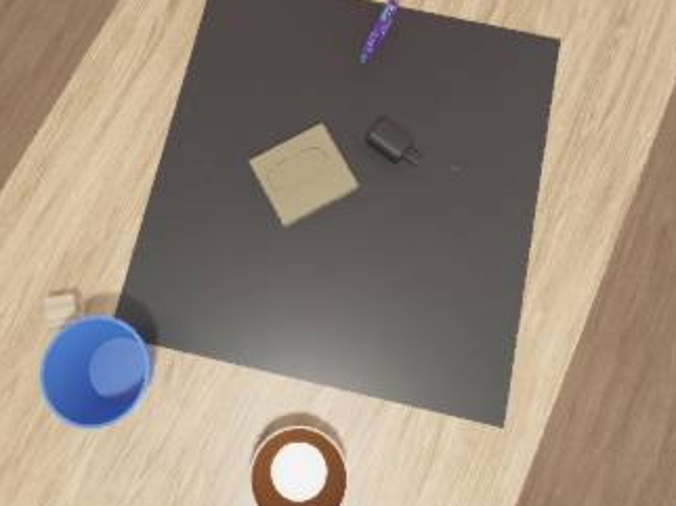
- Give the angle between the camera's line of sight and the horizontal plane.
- Approx. 81°.
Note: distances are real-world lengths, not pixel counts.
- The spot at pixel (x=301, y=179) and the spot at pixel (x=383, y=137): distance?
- Approx. 9.2 centimeters.
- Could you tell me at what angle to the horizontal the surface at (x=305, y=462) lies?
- Approx. 0°.
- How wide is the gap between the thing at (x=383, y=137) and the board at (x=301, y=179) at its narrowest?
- Approx. 3.1 centimeters.
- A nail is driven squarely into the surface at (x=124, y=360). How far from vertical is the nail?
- Approx. 0°.
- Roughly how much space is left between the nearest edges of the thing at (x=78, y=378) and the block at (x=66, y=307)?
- Approx. 2.0 centimeters.
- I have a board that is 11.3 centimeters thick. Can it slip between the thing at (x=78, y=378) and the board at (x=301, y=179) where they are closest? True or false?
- True.
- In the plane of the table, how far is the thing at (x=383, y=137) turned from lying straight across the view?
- Approx. 38°.
